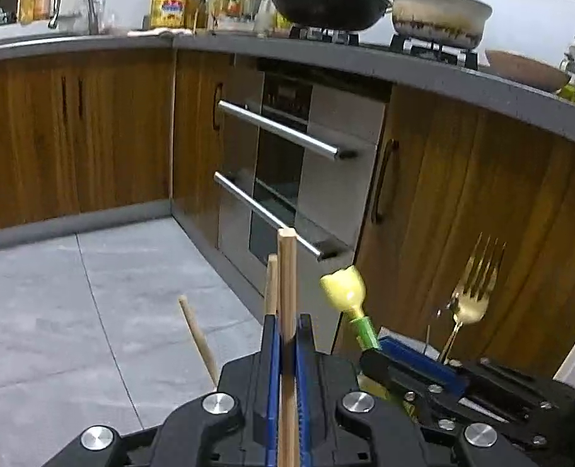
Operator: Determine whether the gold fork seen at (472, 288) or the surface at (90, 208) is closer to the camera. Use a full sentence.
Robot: Comparing how far the gold fork seen at (472, 288) and the surface at (90, 208) are from the camera, the nearer is the gold fork seen at (472, 288).
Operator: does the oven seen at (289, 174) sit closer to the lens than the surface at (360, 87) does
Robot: No
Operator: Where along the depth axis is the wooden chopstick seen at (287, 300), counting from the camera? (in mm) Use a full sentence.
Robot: Measured from the camera, the wooden chopstick seen at (287, 300) is 116 mm away.
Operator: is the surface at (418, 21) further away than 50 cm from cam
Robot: Yes
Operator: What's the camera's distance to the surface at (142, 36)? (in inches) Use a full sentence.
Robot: The camera is separated from the surface at (142, 36) by 48.0 in.
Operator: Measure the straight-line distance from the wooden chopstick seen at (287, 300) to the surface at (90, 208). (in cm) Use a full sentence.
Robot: From the wooden chopstick seen at (287, 300) to the surface at (90, 208) it is 153.5 cm.
